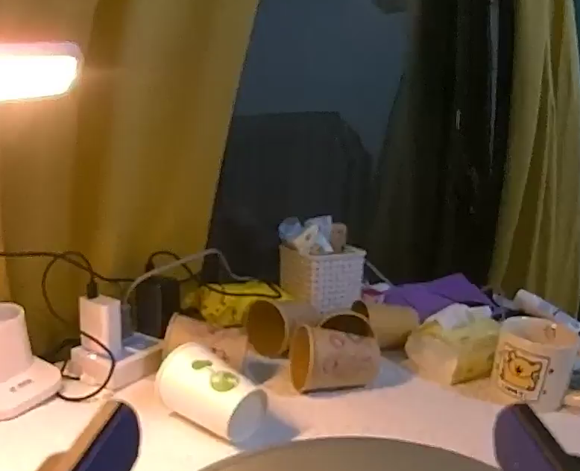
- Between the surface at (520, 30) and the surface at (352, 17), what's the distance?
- approx. 0.489 m
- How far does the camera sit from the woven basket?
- approx. 0.632 m
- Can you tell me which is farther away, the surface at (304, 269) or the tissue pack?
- the surface at (304, 269)
